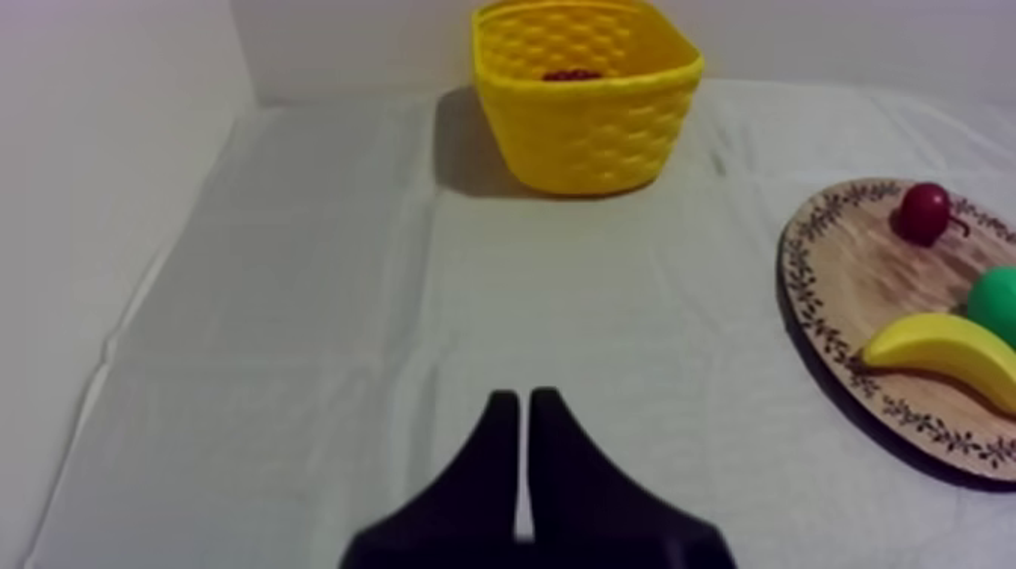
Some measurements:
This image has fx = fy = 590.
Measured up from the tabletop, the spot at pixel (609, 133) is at 70 mm.
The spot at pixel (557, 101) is 101 mm above the tabletop.
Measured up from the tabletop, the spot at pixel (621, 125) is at 77 mm.
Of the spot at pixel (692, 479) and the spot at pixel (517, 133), the spot at pixel (692, 479) is lower.
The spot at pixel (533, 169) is 31 mm above the tabletop.
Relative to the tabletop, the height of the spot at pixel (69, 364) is 27 mm.
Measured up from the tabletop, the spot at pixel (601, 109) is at 93 mm.
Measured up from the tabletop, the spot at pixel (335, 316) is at 0 mm.
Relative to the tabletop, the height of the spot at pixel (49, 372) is 42 mm.
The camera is 297 mm above the tabletop.
